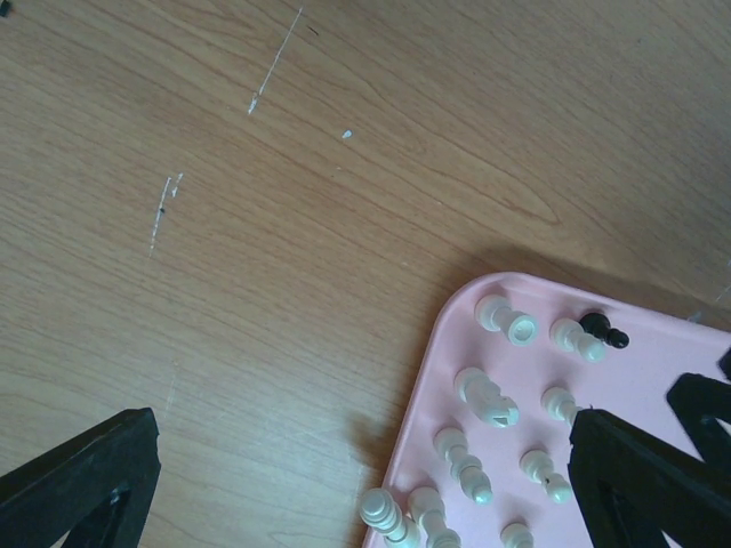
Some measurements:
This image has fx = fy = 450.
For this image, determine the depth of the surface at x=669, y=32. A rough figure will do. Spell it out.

two hundred three millimetres

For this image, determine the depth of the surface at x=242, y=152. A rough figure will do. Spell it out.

one hundred eighty-five millimetres

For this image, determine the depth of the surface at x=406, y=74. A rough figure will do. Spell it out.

one hundred eighty-nine millimetres

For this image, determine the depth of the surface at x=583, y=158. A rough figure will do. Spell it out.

two hundred eight millimetres

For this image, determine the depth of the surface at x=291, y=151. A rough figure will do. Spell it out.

one hundred eighty-eight millimetres

